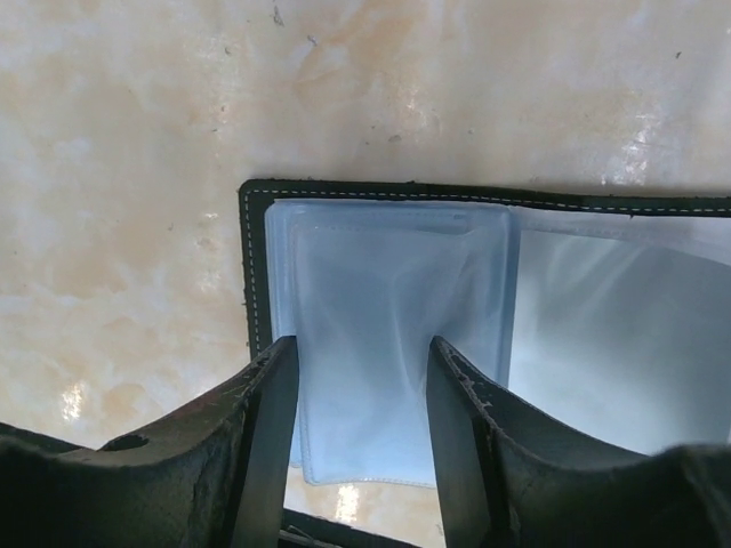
Operator: distance camera pixel (404,230)
(in cm)
Robot: about 14.3 cm
Operator: Can you tell how far pixel (306,285) is from the camera in cm?
Robot: about 15.4 cm
Operator: Please report the distance between the lens and pixel (625,298). (in cm)
Robot: about 13.4 cm
